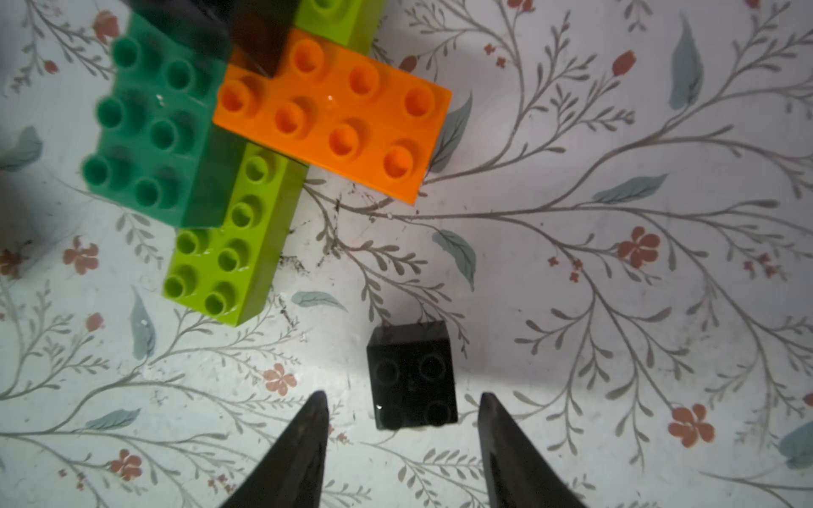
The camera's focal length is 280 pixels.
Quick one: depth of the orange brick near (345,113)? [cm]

It's roughly 8 centimetres from the lens.

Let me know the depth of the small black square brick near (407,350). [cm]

Approximately 11 centimetres.

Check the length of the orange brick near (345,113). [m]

0.06 metres or so.

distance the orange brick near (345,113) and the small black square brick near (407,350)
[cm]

Straight line: 8 centimetres.

